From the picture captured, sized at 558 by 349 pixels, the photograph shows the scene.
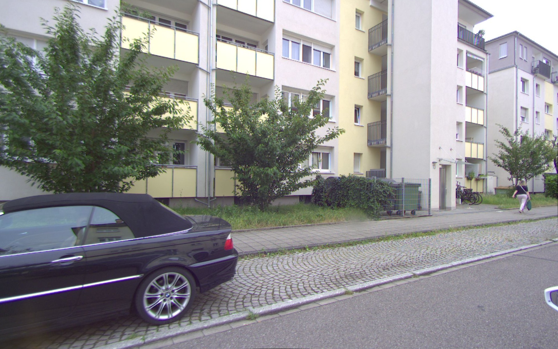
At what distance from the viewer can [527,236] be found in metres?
8.13

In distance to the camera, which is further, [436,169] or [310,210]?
[436,169]

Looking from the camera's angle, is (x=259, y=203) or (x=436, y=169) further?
(x=436, y=169)

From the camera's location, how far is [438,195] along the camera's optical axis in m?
15.2

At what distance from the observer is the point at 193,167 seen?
40.4 ft

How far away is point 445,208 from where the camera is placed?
14.4 metres

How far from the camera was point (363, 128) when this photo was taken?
17377mm

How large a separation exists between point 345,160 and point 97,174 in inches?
496

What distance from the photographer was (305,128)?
10530 mm

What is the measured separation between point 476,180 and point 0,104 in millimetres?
28963

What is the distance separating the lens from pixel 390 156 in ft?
51.9

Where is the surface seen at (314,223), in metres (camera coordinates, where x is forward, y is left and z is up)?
(8.93, -1.03, -1.41)

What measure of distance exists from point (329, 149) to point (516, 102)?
78.2 feet

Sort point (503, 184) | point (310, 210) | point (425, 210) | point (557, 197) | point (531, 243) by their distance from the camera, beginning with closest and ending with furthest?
point (531, 243), point (310, 210), point (425, 210), point (557, 197), point (503, 184)

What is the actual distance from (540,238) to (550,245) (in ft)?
3.35

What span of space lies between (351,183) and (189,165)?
23.9ft

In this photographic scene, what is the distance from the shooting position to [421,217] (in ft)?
36.1

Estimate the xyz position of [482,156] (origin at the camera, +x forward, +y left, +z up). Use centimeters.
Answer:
(2461, -1735, 165)

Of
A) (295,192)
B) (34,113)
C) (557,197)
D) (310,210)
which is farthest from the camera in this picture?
(557,197)

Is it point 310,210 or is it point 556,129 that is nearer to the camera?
point 310,210

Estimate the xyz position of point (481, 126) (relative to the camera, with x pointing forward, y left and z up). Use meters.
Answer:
(24.57, -17.18, 4.10)

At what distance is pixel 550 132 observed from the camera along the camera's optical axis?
106 feet

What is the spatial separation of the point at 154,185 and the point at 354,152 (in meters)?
11.4
